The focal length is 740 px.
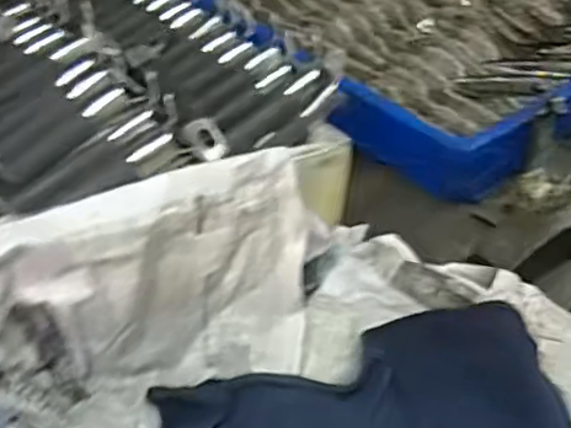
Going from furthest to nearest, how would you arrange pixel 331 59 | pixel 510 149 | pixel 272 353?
pixel 510 149, pixel 331 59, pixel 272 353

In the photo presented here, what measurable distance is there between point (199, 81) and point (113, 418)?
34.0cm

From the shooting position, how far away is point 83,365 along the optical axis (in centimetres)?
56.3

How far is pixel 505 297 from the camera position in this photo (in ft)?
1.97

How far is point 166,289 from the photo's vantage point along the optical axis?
564mm

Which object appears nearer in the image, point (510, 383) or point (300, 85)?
point (510, 383)

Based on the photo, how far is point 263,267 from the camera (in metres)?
0.61

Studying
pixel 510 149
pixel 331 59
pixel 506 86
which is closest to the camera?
pixel 331 59

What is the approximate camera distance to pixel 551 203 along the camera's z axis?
741mm

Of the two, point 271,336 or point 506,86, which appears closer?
point 271,336

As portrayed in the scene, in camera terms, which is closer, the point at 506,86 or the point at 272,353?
the point at 272,353

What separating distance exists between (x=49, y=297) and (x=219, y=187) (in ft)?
0.48

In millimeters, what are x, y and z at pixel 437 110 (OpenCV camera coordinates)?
(189, -129, 949)

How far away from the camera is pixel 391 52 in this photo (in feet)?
3.59

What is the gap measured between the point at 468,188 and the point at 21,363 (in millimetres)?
533

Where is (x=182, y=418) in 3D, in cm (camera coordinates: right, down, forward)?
(-8.1, 16.1, 56.9)

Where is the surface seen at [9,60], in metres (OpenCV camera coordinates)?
(-0.276, -0.152, 0.734)

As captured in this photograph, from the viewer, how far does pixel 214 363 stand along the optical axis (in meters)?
0.62

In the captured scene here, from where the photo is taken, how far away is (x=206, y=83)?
739 millimetres

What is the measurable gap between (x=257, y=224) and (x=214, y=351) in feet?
0.39

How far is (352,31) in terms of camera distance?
1.12m

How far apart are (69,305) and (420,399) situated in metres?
0.29

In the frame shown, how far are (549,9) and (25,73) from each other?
79.6 cm
